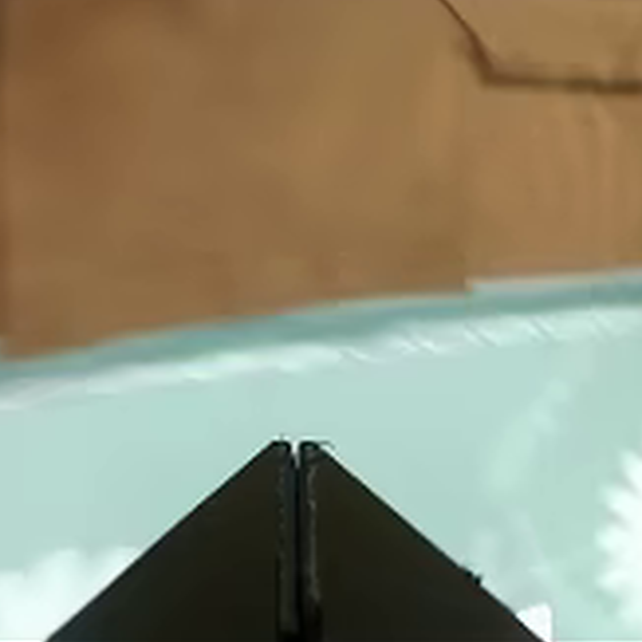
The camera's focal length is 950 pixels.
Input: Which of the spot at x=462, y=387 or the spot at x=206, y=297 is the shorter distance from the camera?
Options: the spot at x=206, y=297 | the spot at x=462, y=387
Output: the spot at x=206, y=297
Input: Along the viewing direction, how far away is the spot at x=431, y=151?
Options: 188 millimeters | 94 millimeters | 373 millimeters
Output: 373 millimeters
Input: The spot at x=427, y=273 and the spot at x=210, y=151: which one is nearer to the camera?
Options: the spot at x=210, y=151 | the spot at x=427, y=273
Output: the spot at x=210, y=151
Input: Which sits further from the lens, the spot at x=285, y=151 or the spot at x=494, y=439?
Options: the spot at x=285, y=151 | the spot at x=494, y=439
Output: the spot at x=494, y=439
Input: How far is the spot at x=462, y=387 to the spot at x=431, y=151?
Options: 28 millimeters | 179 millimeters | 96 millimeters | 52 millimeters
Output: 96 millimeters
